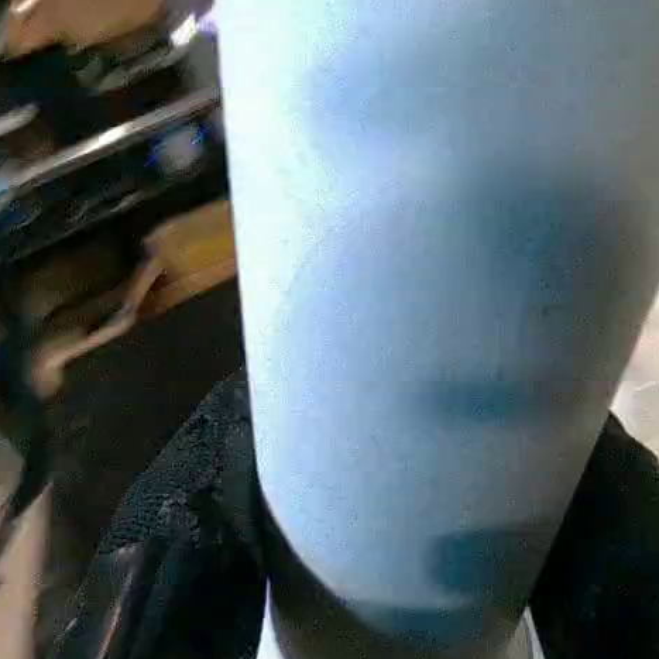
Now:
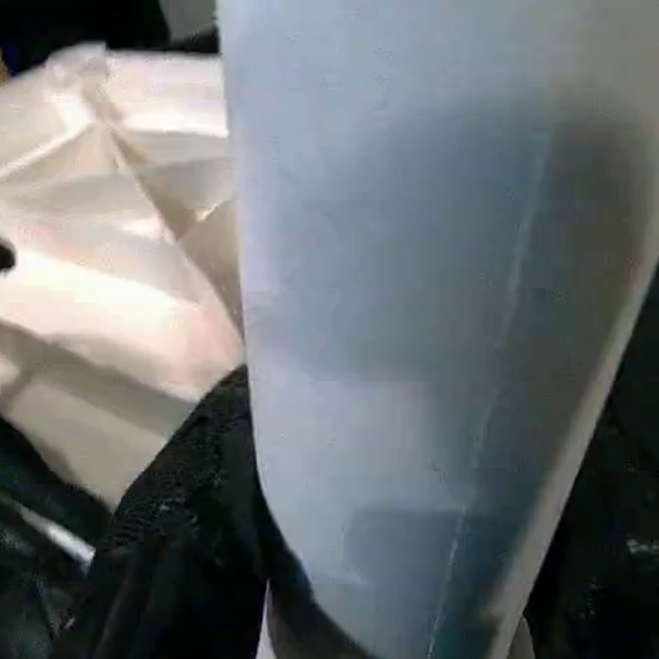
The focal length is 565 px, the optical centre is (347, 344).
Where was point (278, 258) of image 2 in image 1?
moved
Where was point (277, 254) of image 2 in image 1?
moved
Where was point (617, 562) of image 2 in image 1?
on the gripper
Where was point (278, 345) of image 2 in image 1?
moved
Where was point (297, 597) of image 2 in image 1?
on the gripper
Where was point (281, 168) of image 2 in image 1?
moved
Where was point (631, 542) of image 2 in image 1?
moved
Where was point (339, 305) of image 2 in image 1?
moved
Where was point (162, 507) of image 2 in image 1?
on the gripper
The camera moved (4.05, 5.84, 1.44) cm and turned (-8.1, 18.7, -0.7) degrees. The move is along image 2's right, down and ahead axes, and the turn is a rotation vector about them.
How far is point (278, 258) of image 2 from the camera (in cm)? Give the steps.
Same point in image 1: it moved, so can't triangulate
Depth by eye ~ 5.0 cm
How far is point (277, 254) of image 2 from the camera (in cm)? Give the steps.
Same point in image 1: it moved, so can't triangulate
Depth by eye ~ 5.0 cm
